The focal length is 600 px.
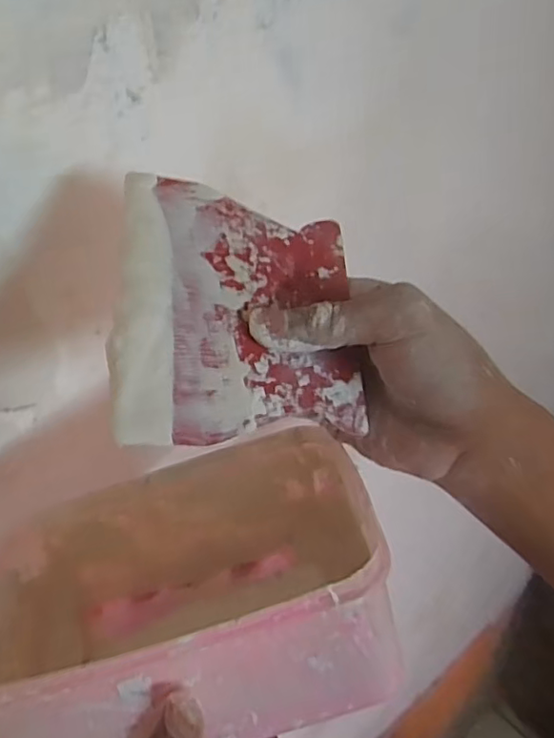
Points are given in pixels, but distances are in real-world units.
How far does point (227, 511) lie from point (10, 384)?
142mm

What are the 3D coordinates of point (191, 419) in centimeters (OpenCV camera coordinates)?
(-3.4, 1.8, 22.8)

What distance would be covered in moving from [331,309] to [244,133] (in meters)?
0.17

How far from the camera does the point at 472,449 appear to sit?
0.25m

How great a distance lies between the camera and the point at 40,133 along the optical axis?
0.906ft

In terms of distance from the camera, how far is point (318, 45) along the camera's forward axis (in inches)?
14.57

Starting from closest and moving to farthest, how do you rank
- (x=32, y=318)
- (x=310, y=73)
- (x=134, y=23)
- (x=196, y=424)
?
(x=196, y=424) < (x=134, y=23) < (x=32, y=318) < (x=310, y=73)

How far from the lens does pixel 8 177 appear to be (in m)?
0.28

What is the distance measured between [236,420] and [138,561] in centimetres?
14.2

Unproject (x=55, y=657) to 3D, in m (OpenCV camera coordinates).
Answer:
(-0.113, 0.144, 0.303)

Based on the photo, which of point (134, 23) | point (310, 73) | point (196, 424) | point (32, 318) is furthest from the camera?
point (310, 73)

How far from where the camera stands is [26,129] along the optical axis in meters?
0.27

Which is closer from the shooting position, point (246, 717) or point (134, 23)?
point (246, 717)

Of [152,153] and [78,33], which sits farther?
[152,153]

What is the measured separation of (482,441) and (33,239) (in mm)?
235

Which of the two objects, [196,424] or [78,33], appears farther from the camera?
[78,33]

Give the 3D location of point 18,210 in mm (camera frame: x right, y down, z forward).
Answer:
(-133, -82, 286)

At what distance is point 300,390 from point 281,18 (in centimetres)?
23.4

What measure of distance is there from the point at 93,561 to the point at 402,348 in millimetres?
211

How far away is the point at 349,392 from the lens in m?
0.26

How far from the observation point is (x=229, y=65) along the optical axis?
329 millimetres

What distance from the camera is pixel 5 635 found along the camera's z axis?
0.29 m

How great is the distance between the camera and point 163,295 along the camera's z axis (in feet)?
0.80
